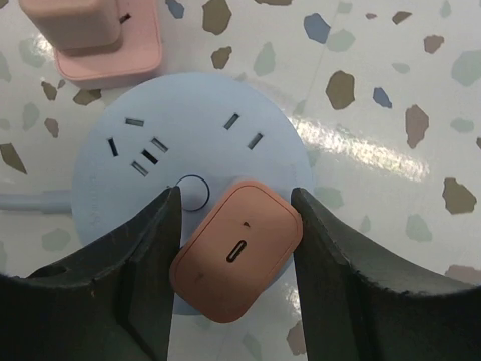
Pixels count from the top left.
Which side edge of the frame is the pink power strip closest to: right or left?
left

Which edge of the pink power strip, left or right as the camera sees it, should a person grab to hold it at the end nearest the gripper?
right

